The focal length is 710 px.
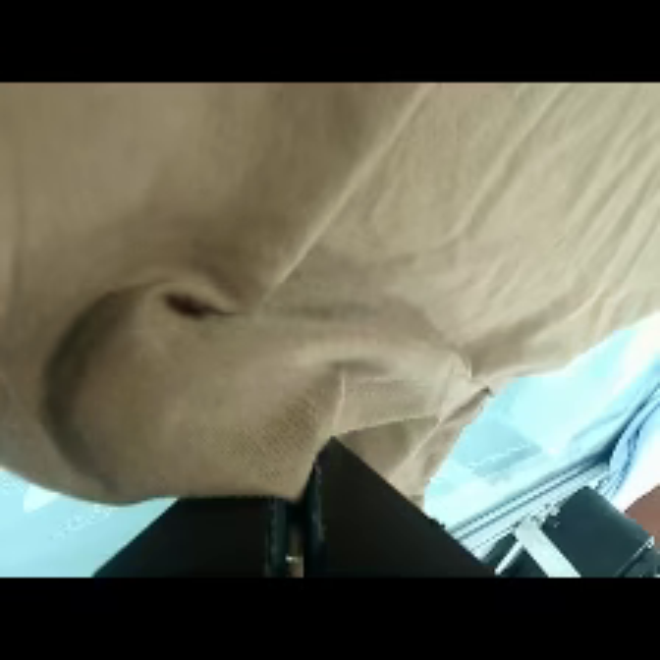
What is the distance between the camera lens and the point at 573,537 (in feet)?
1.992

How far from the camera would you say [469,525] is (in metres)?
0.494

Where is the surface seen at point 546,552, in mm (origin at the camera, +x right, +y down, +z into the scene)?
(194, 172, 575)

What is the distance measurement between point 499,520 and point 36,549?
0.423 meters

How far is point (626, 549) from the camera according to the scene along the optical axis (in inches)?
23.46

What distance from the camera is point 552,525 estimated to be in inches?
24.34

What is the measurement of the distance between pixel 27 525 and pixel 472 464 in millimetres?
283

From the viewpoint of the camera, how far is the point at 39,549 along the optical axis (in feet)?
0.628

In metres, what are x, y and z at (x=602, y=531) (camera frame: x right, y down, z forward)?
(0.255, 0.165, 0.611)

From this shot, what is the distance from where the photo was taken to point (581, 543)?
1.973 feet

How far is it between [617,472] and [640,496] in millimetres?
139

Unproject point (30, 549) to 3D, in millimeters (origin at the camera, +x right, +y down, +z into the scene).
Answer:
(-74, 56, 189)

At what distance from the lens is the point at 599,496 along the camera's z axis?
2.145 feet

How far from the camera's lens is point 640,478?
2.534 feet

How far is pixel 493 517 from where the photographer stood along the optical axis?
526 mm
